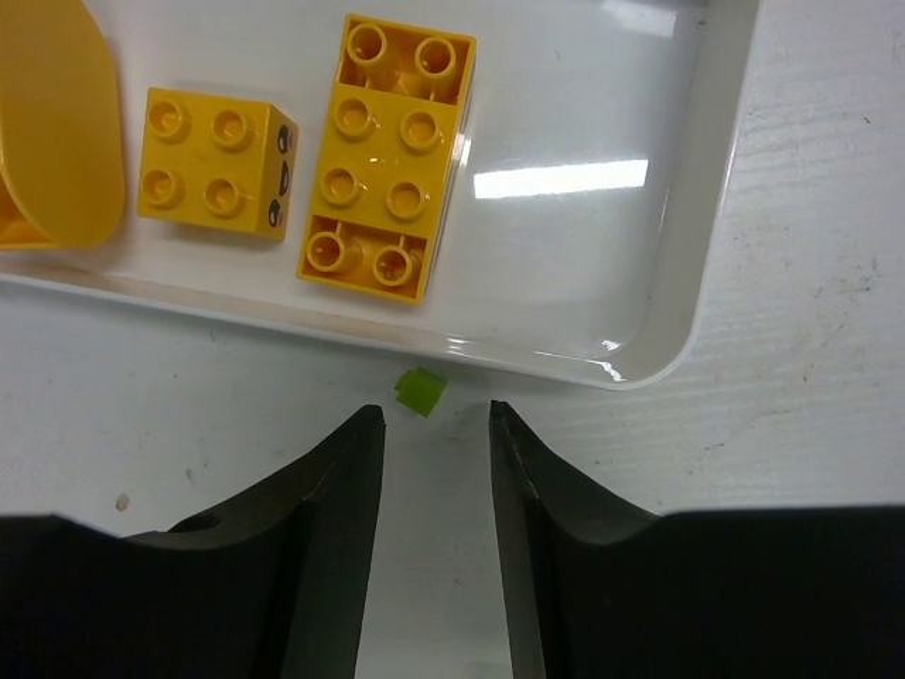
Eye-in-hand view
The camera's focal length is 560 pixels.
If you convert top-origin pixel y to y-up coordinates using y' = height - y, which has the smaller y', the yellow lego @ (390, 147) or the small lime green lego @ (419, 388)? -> the small lime green lego
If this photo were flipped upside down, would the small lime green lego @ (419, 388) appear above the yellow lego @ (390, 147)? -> yes
